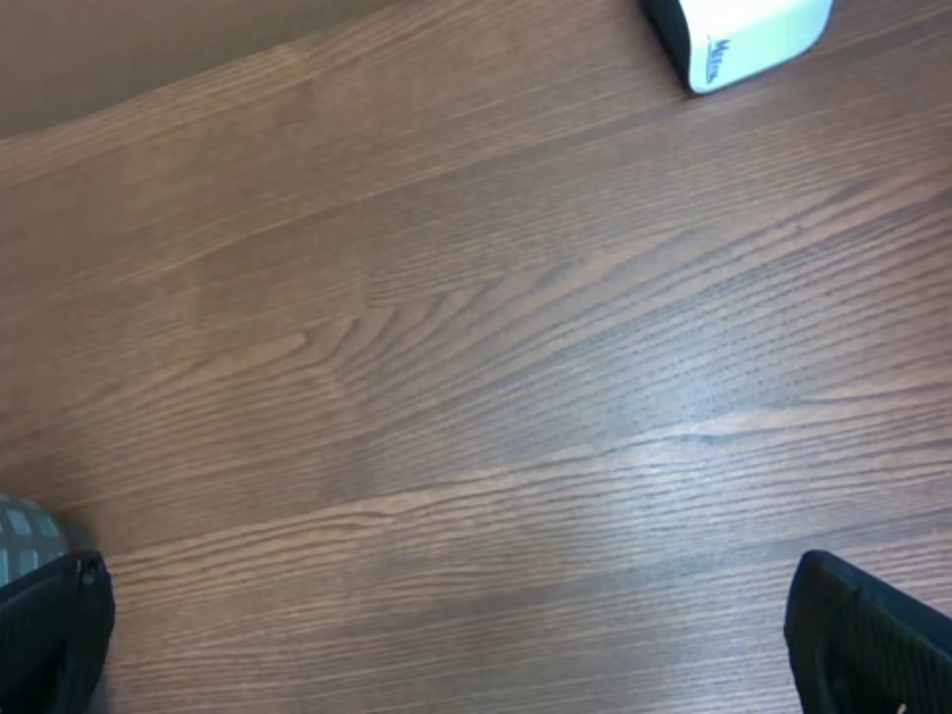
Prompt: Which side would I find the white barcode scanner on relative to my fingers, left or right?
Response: Right

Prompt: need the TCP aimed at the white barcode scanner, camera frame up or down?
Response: Up

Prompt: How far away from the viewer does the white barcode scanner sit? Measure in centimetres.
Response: About 39.0 cm

